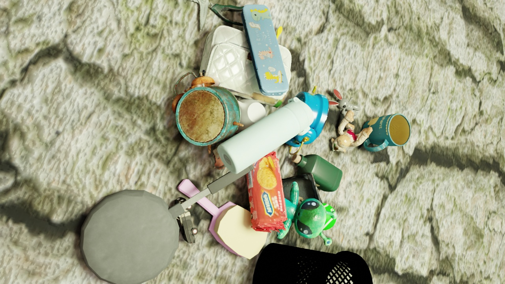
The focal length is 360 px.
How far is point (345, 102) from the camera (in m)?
0.934
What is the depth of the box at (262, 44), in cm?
74.8
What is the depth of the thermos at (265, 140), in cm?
72.2
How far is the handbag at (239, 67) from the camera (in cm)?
78.6
